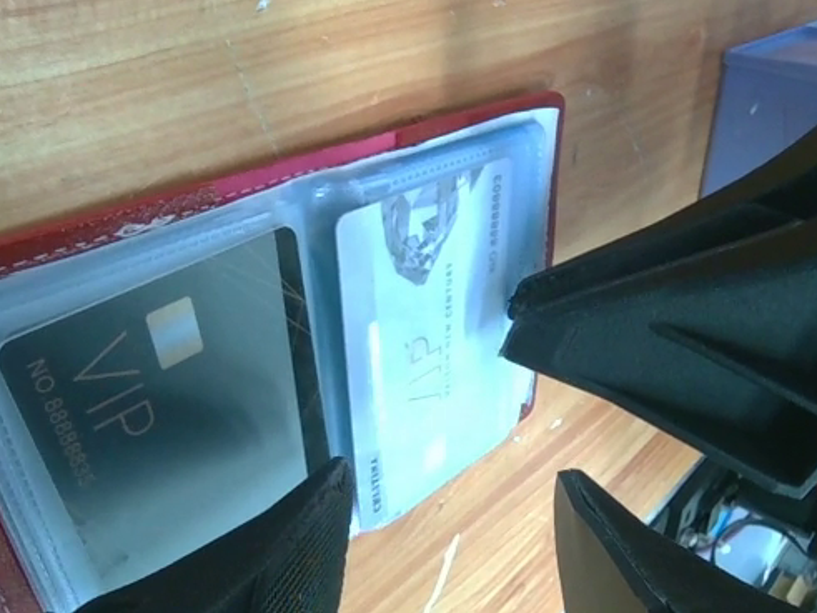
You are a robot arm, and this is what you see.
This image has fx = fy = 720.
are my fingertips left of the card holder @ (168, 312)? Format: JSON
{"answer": false}
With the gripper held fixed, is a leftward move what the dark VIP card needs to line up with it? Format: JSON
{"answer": false}
